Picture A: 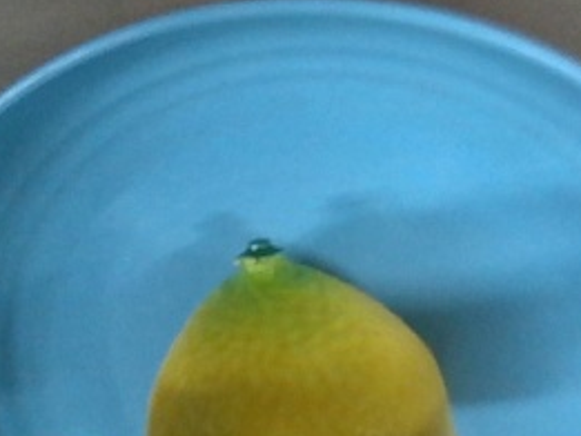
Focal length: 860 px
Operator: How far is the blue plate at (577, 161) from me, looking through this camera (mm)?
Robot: 166
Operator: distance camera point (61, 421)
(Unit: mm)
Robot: 211
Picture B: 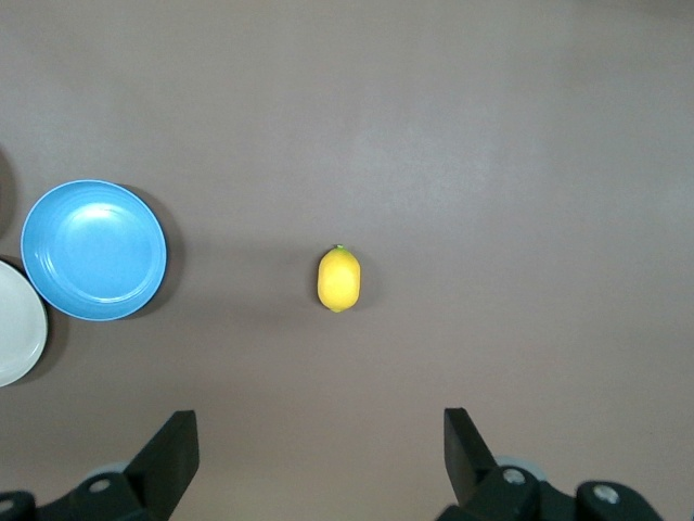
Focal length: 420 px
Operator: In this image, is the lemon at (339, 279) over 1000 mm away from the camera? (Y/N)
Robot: N
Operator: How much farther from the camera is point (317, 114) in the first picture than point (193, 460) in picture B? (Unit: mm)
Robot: 28
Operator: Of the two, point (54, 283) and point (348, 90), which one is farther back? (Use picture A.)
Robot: point (54, 283)
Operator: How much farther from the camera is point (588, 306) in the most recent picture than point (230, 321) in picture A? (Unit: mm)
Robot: 465
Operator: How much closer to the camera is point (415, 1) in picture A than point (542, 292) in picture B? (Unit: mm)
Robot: 462
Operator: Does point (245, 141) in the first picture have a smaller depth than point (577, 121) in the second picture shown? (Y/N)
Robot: Y
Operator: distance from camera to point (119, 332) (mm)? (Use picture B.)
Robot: 627
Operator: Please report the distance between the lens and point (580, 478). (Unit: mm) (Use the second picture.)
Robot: 674
